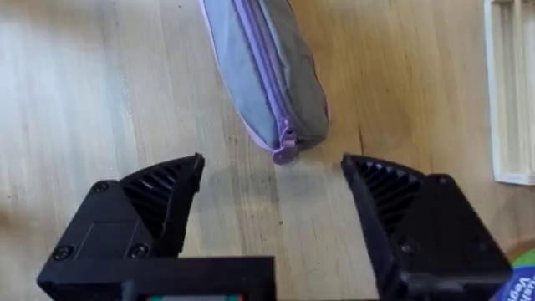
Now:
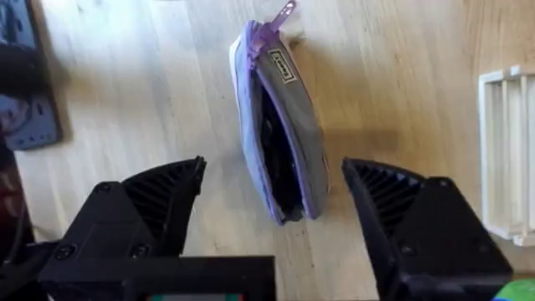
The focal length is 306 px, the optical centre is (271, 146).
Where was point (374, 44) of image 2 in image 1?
out of view
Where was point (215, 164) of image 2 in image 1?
[165, 91]
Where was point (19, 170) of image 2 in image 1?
out of view
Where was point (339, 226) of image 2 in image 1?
[315, 174]
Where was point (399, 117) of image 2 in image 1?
[389, 42]
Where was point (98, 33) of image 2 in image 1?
out of view
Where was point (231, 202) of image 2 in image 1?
[181, 139]
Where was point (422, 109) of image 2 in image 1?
[417, 33]
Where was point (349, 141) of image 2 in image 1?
[329, 69]
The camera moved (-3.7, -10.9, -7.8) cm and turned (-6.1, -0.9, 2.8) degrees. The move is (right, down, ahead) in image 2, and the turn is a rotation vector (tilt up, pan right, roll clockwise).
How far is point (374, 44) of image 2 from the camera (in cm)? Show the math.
Same point in image 1: out of view, so can't triangulate
Depth by eye ≈ 37.1 cm
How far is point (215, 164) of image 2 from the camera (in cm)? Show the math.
Same point in image 1: (165, 91)
Lens distortion: small
Without the rotation = (165, 91) rotated by (6.1, 0.9, -2.8) degrees = (164, 62)
Disparity in y = 62 − 164 = -102 px
Pixels from centre = 62 − 146 = -84 px
Depth = (focal length × move down − pixels from centre × move ahead) ÷ disparity = (306 × (-10.9) − (-84) × (-7.8)) ÷ (-102) = (-3335.4 − 655.2) ÷ (-102) = -3990.6 ÷ (-102) = 39.1 cm
